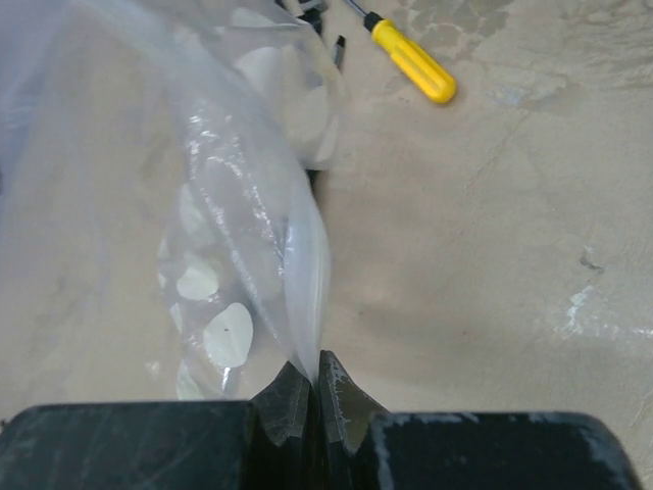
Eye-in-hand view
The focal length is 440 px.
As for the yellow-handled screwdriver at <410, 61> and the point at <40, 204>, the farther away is the point at <40, 204>.
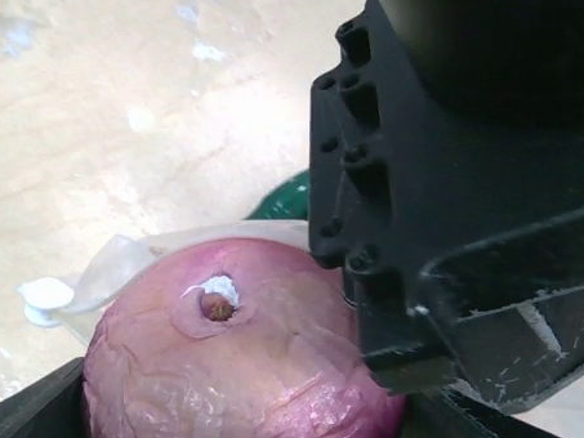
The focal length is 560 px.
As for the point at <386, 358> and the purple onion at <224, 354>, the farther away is the purple onion at <224, 354>.
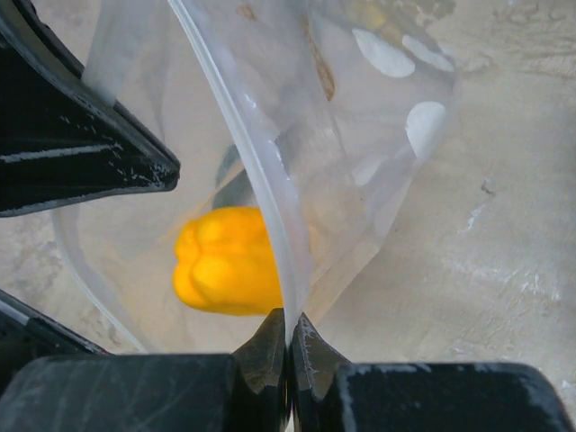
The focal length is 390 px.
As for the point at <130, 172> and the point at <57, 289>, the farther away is the point at <57, 289>.
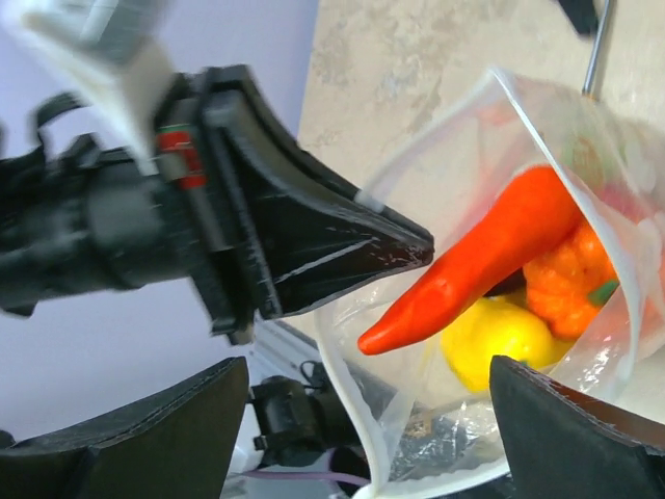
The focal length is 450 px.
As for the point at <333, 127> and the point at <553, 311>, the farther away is the point at <333, 127>.
